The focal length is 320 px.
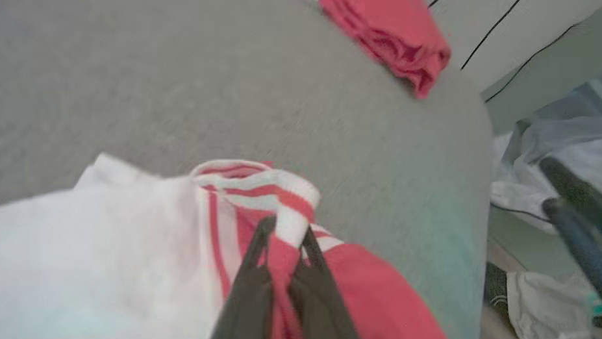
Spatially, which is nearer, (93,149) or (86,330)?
(86,330)

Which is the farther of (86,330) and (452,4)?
(452,4)

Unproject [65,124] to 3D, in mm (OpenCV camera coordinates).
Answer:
(-108, -21, 140)

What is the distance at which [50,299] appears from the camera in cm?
10.7

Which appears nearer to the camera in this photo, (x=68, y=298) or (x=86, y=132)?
(x=68, y=298)

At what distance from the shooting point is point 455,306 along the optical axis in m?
0.236

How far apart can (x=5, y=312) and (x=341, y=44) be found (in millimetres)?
291

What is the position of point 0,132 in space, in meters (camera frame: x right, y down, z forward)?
(-0.128, -0.016, 0.126)

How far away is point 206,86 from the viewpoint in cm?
19.2

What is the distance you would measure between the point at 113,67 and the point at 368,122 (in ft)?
0.592

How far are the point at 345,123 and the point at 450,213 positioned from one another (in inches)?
4.94

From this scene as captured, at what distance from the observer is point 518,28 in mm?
826

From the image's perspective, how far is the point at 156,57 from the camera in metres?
0.184

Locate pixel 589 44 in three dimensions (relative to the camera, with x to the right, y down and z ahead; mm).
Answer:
(657, -285, 759)

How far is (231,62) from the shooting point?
0.698 ft

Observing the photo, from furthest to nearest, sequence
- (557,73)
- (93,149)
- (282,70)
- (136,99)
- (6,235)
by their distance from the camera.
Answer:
(557,73)
(282,70)
(136,99)
(93,149)
(6,235)

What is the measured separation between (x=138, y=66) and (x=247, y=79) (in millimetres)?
66

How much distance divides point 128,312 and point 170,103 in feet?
0.355

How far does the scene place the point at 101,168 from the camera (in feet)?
0.451

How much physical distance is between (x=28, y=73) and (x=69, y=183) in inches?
2.44

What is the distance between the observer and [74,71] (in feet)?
0.512

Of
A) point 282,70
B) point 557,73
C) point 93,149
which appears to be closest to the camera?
point 93,149

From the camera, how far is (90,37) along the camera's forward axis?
17.1 centimetres
